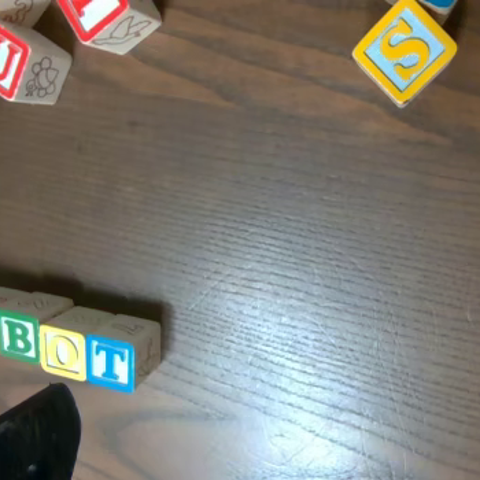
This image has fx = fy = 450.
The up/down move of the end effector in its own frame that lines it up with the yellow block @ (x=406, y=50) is 6.9 cm up.
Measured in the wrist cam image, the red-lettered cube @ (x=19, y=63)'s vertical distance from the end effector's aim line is 6.2 cm up.
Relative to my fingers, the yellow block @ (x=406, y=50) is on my right.
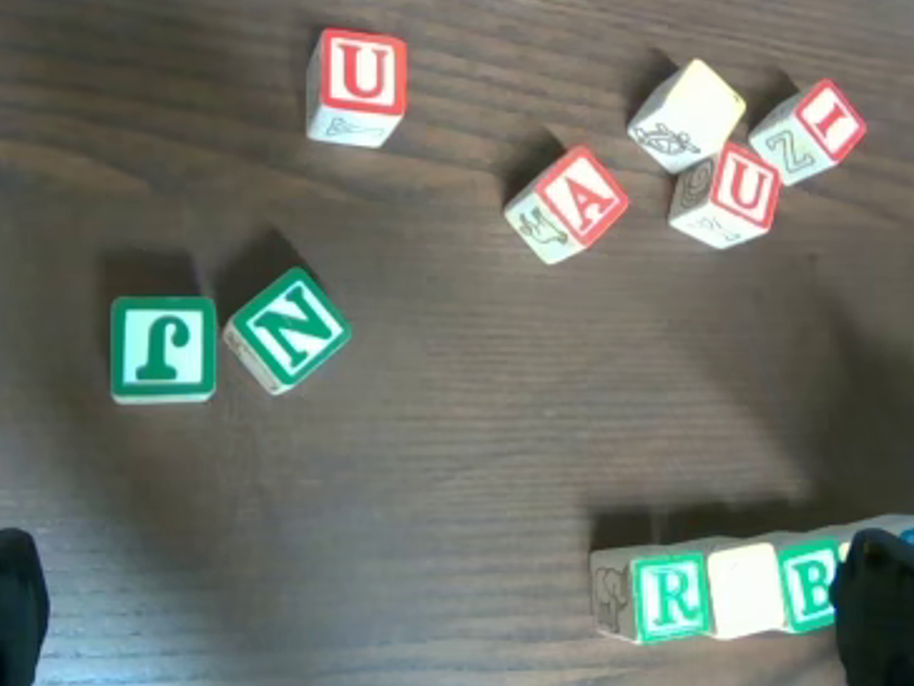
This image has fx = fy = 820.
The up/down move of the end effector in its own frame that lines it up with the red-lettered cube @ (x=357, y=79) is 1.3 cm up.
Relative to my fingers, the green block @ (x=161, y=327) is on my left.
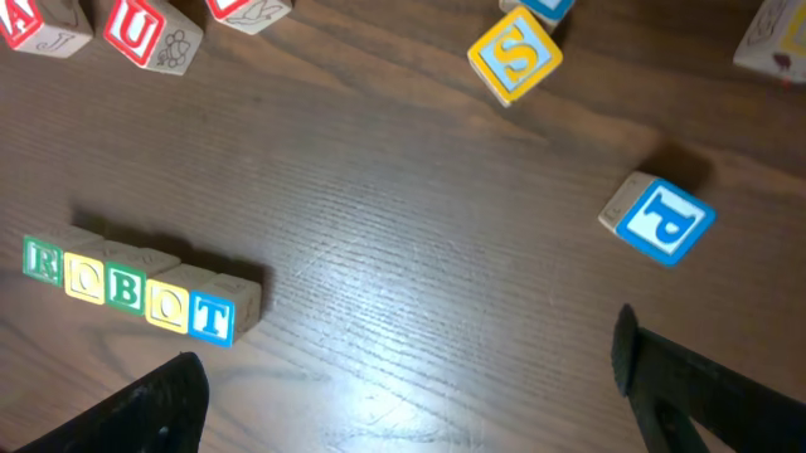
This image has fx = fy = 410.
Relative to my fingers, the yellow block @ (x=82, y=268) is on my left.
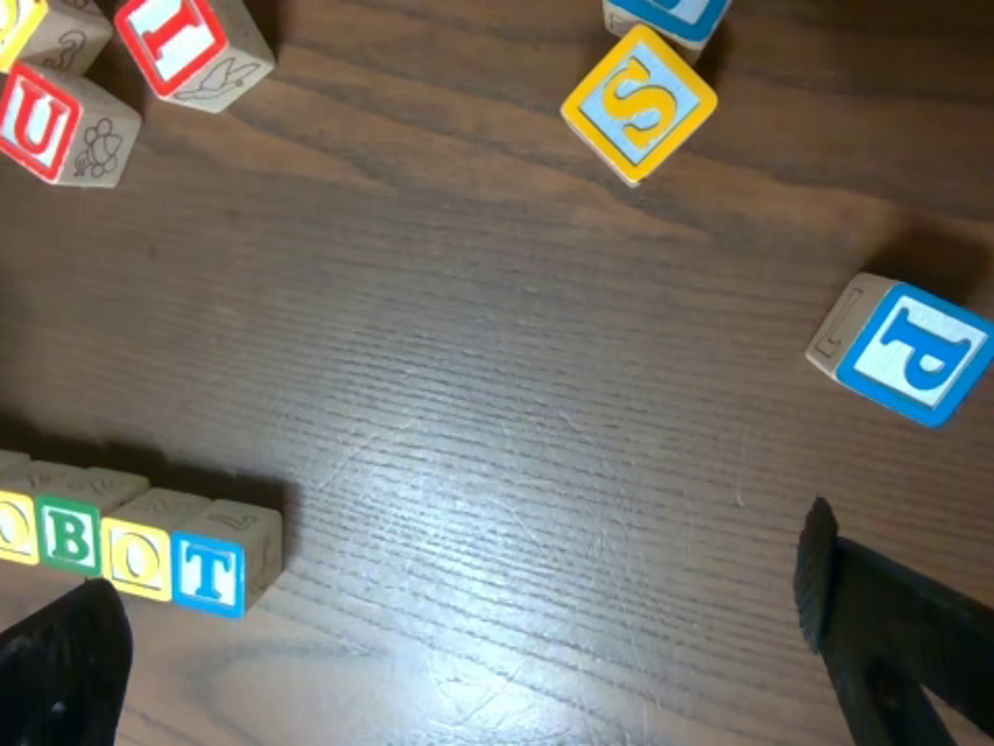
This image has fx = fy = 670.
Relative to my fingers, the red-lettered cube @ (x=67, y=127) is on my left.
